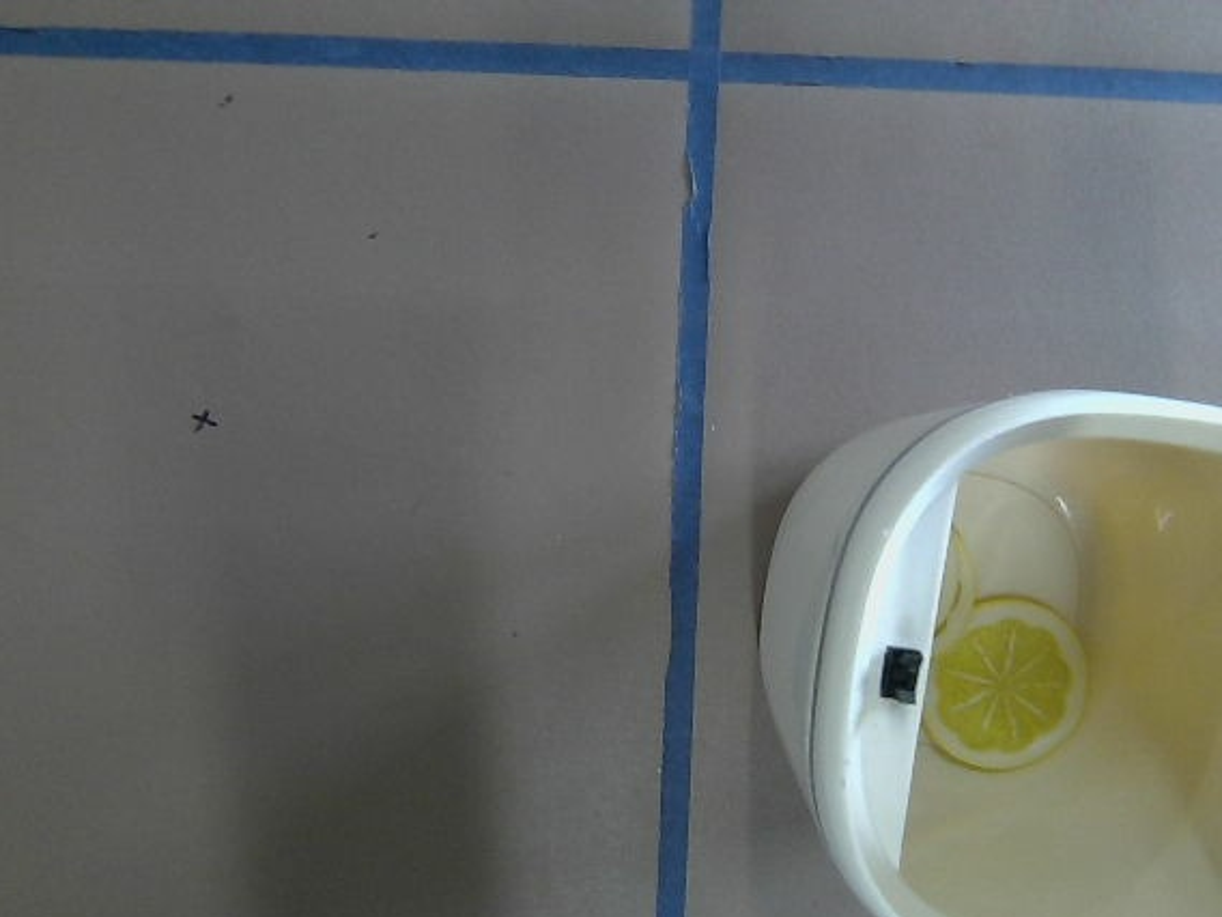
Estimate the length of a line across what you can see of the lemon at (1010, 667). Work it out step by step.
Actual size ≈ 6.0 cm
Edges: (994, 770), (1021, 600)
Apparent size = √((1021 − 994)² + (770 − 600)²) = 172 px
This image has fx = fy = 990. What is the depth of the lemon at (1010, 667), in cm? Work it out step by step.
Distance = focal length × actual size ÷ apparent size = 990 × 6.0 ÷ 172 = 34.5 cm
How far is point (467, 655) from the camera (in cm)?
34.9
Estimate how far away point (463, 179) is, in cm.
33.7
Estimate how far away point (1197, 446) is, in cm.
21.7
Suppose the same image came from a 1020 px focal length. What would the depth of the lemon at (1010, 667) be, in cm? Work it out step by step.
Distance = focal length × actual size ÷ apparent size = 1020 × 6.0 ÷ 172 = 35.6 cm
